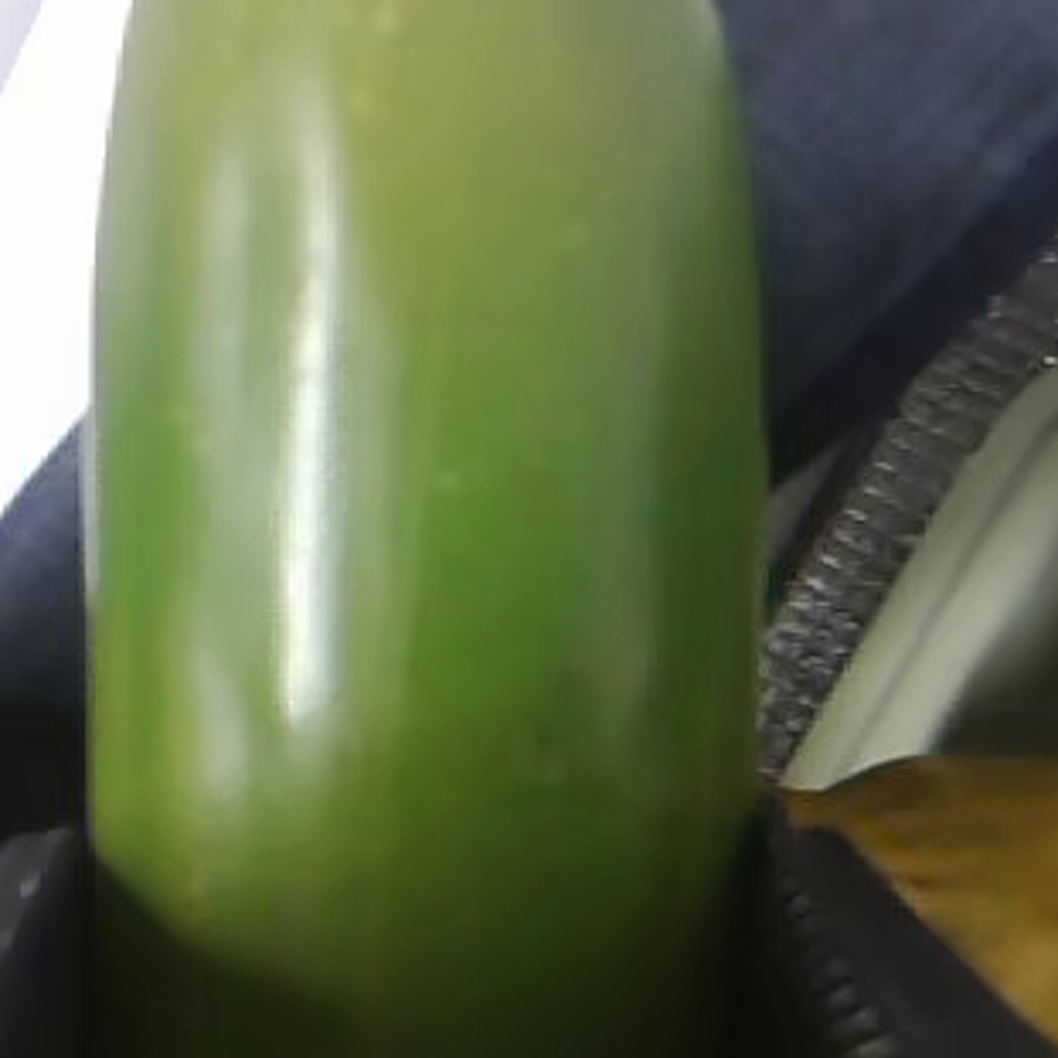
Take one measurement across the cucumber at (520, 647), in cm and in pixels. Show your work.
Actual size ≈ 4.3 cm
Endpoints: (92, 644), (752, 649)
Size in pixels = √((752 - 92)² + (649 - 644)²) = 660 px
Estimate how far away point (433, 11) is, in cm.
9.7
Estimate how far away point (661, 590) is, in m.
0.10
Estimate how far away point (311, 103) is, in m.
0.10
